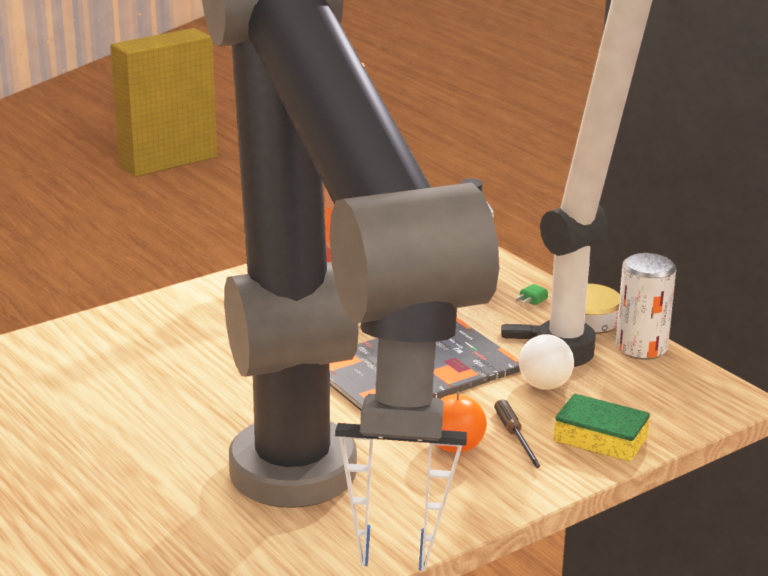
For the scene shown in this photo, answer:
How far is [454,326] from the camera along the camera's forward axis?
1312 mm

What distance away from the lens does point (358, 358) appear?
1.904 metres

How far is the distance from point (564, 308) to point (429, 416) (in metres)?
0.614

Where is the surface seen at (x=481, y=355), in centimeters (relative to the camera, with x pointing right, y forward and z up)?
(12.3, 191.4, -8.5)

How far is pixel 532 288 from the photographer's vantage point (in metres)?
2.066

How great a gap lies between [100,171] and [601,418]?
3.449 metres

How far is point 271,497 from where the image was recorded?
1623 millimetres

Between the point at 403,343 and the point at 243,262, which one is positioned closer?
the point at 403,343

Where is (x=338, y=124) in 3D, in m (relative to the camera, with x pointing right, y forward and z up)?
(-0.040, 1.338, 0.144)

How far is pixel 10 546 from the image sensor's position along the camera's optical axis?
1.564 metres

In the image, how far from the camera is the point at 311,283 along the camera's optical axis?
155.5cm

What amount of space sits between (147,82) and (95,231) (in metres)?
0.560

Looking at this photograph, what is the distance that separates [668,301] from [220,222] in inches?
111.30

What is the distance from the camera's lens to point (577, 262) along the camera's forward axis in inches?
73.03

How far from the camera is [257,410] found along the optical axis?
162.8cm

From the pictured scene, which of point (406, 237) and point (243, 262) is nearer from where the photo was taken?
point (406, 237)

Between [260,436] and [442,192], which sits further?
[260,436]
